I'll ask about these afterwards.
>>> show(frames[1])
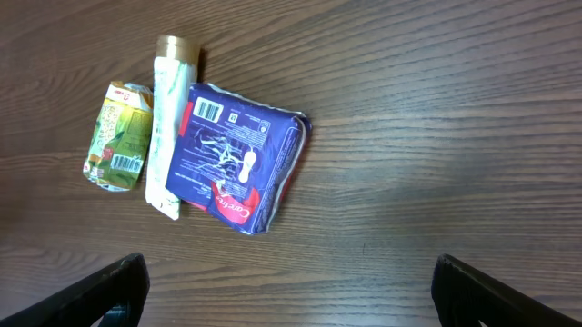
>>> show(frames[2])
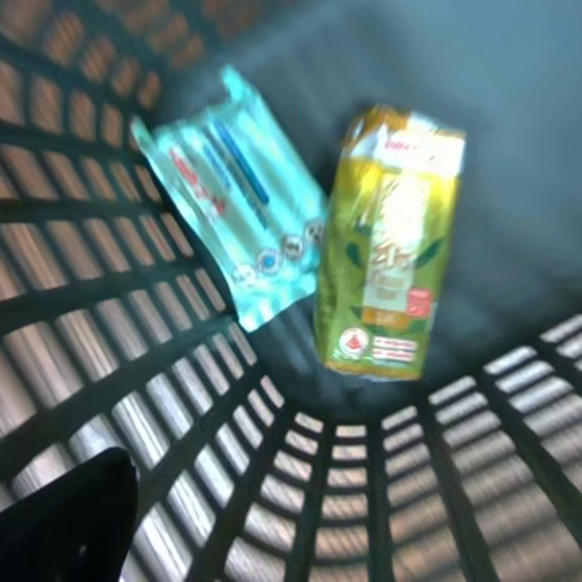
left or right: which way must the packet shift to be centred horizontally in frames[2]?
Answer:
left
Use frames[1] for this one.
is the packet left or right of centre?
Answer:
left
